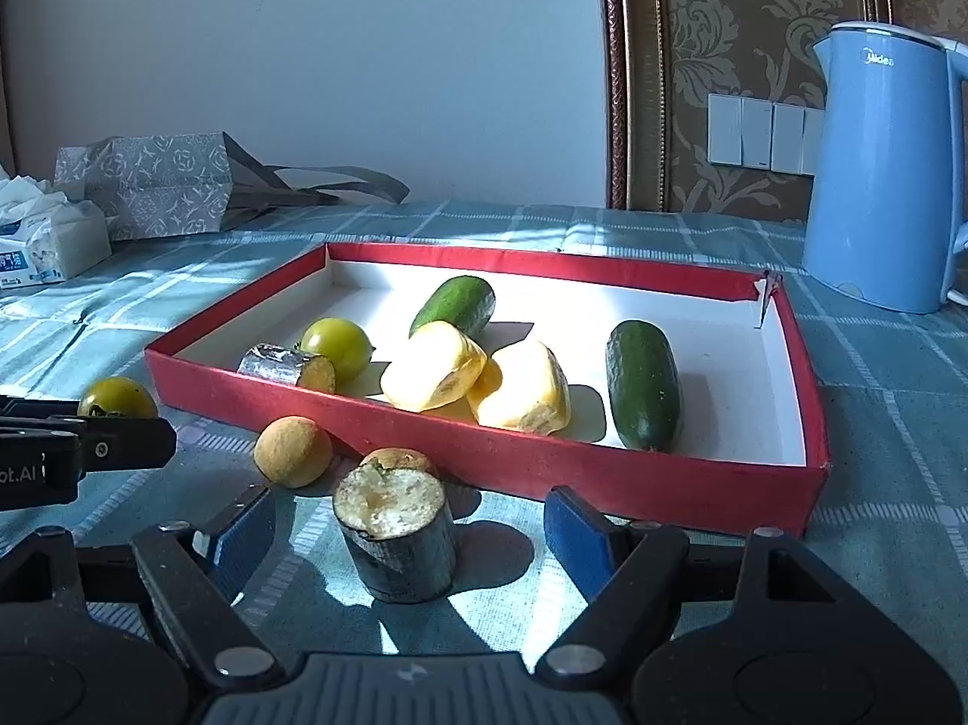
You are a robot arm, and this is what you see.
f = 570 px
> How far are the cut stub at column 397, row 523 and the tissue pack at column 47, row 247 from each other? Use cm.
It's about 55.1 cm.
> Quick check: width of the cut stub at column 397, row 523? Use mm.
Somewhere near 32 mm.
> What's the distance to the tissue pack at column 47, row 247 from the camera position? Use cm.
The depth is 51.4 cm.
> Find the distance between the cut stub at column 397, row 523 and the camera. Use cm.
About 16.2 cm from the camera.
